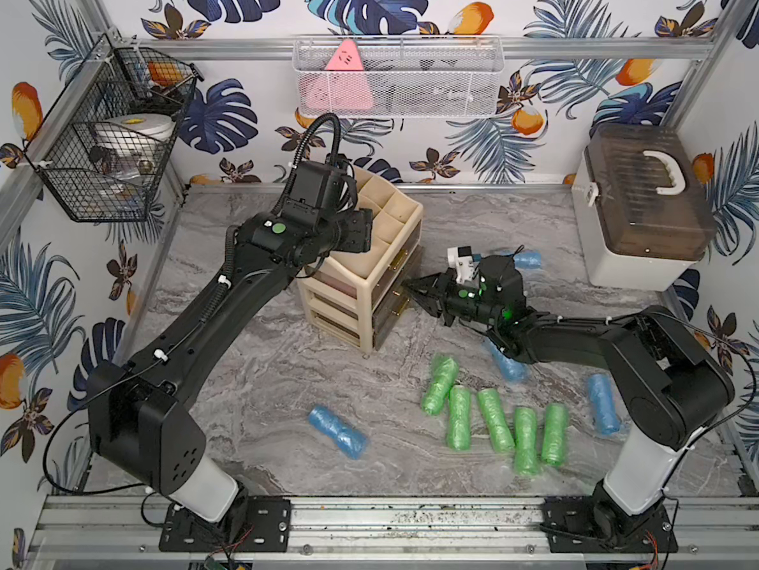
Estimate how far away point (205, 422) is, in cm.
86.9
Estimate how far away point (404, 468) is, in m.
0.82
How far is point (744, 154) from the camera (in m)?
0.89
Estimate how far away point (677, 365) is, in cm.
53.3
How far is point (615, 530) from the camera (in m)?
0.67
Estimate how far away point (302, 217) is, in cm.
60.3
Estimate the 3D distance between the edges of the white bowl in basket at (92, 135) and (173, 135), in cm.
12.9
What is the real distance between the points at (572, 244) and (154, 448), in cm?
98.4
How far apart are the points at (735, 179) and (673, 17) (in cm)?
33.5
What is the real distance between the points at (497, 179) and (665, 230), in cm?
44.3
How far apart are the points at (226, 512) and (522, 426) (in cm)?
50.1
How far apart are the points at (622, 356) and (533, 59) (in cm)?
71.3
